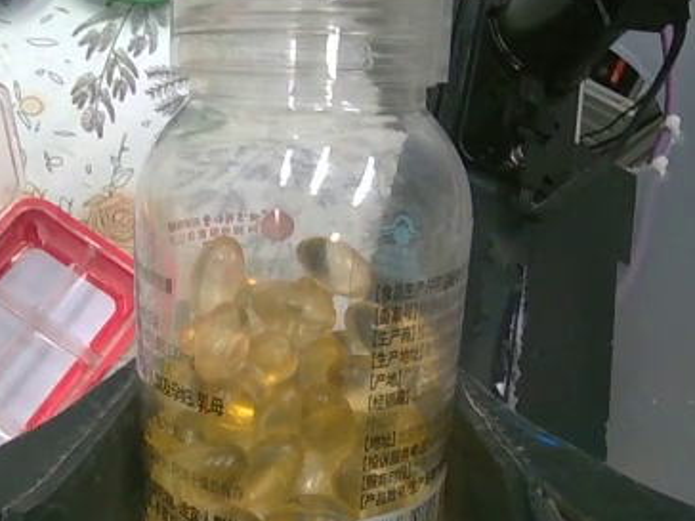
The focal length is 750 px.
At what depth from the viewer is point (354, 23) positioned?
93mm

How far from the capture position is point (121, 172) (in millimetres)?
316

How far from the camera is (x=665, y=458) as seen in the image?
370mm

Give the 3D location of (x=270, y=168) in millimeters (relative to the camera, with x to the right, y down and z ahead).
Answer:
(-10, -12, 96)

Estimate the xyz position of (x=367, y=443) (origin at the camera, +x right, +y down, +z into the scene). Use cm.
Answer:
(0.3, 2.5, 10.1)

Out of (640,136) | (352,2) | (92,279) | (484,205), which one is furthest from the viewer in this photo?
(640,136)

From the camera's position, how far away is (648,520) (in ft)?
0.238

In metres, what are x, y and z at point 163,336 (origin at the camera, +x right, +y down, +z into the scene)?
(-0.026, 0.011, 0.105)

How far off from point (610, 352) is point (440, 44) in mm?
313

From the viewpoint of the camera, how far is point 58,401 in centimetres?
26.2

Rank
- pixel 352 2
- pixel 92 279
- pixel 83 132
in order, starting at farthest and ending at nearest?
1. pixel 83 132
2. pixel 92 279
3. pixel 352 2

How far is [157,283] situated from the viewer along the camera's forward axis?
104 mm

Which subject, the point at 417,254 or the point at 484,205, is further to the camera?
the point at 484,205

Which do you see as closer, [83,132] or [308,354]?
[308,354]

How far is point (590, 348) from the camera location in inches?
14.93

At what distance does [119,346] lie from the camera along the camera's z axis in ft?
0.893

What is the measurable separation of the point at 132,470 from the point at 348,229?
5.4cm

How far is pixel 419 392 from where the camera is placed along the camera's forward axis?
10.5 cm

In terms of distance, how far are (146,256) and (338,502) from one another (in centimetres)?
4.4

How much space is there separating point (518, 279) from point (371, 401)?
291mm

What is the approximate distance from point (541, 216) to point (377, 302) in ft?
1.050

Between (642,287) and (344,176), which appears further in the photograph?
(642,287)

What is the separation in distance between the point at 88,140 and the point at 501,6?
0.252 meters
